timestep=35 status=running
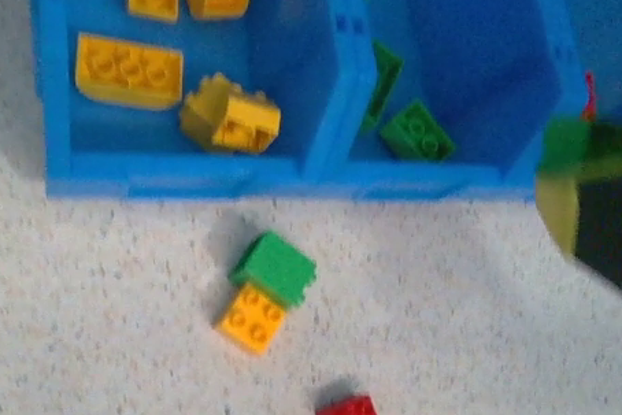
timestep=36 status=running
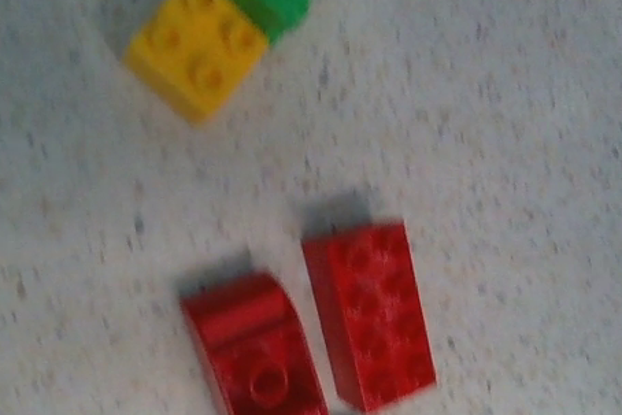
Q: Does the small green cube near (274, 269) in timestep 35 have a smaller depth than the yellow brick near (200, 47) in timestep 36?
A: no
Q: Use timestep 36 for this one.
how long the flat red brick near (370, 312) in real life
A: 6.3 centimetres
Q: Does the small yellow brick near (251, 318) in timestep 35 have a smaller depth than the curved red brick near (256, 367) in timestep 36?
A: no
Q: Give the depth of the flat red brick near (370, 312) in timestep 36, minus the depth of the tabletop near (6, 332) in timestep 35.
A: -11.3 centimetres
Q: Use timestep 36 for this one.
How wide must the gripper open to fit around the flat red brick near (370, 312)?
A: 3.6 centimetres
